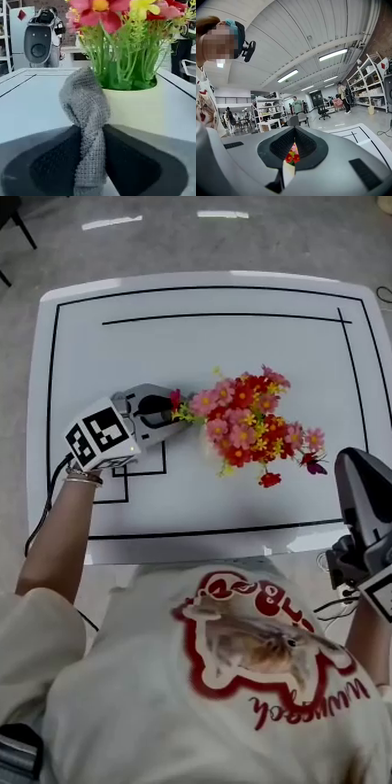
Input: Which one is deeper in the image, point (15, 24) or point (67, 41)?
A) point (15, 24)
B) point (67, 41)
Output: B
Input: quick q: point (16, 40) farther from cam than point (11, 74)?
A) Yes
B) No
Output: A
Input: i need the depth for point (45, 126)
A) 39.6 cm
B) 11.7 cm
C) 21.5 cm
Output: C
Input: How far is point (2, 132) from where the picture was taken?
A) 9.2 cm
B) 4.4 cm
C) 19.1 cm
D) 39.6 cm
Output: C
Input: I'd like the distance from the camera to point (56, 85).
A) 63.1 cm
B) 104.6 cm
C) 38.0 cm
Output: C
Input: Work out how far point (15, 24) is from point (16, 40).
A) 31.8 cm
B) 55.5 cm
Output: A
